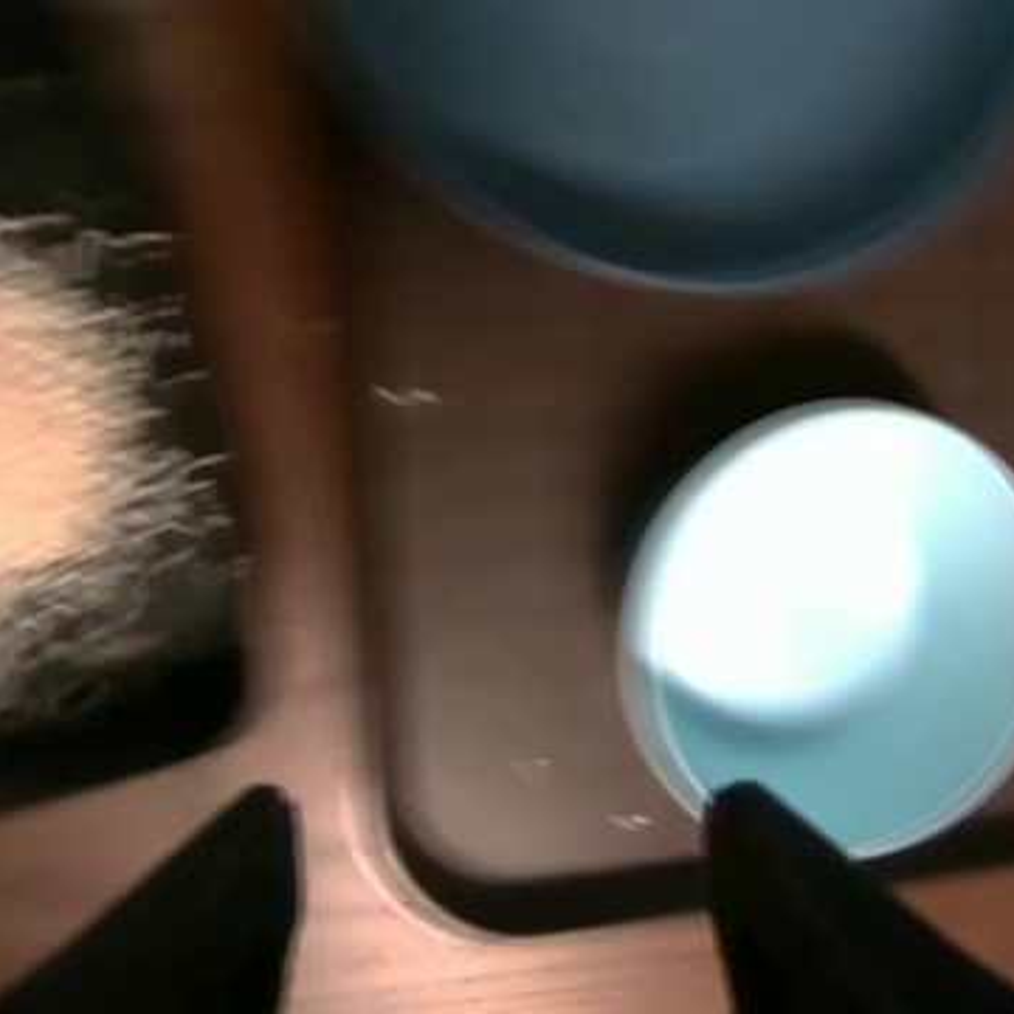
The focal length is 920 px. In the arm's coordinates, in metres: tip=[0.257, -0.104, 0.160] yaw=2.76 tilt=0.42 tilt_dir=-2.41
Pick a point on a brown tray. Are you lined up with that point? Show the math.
Brown tray: at (528, 364)
Spot straight below the gripper: (373, 579)
Offset right in the picture ≈ 0.044 m
Offset up in the picture ≈ 0.062 m
Picture right, in the arm's axes = (cos(yaw), sin(yaw)) = (cos(2.76), sin(2.76)) = (-0.928, 0.372)
Picture up, in the arm's axes = (-sin(yaw), cos(yaw)) = (-0.372, -0.928)
Move = offset right * picture right + offset up * picture up = 0.044 * (-0.928, 0.372) + 0.062 * (-0.372, -0.928) = (-0.064, -0.041) m
Goal = tip + move = (0.257, -0.104) + (-0.064, -0.041) = (0.193, -0.145) m
Length of the move = sqrt((-0.064)^2 + (-0.041)^2) = 0.076 m
Lined up (within 0.02 m)? 0.076 >= 0.02, so no
